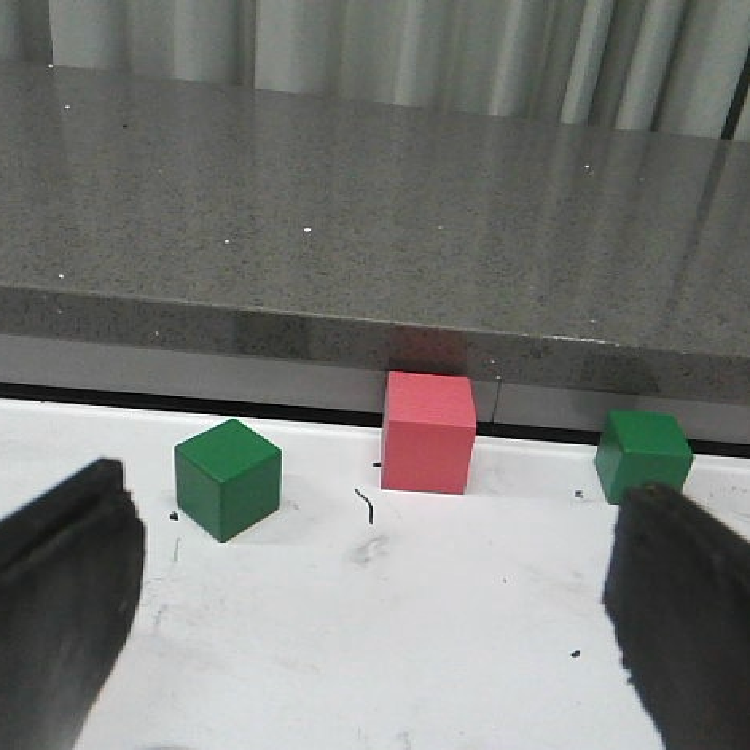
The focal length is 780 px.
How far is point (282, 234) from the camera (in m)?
0.67
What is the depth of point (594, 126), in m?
1.11
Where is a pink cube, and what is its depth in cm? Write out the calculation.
Location: (430, 406)
Edge pixels: (424, 490), (433, 374)
Span in the image = √((433 − 424)² + (490 − 374)²) = 116 px
Real span ≈ 8.2 cm
Distance from the camera = focal length × real span / span in the image = 780 × 8.2 / 116 = 55.1 cm
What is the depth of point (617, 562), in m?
0.11
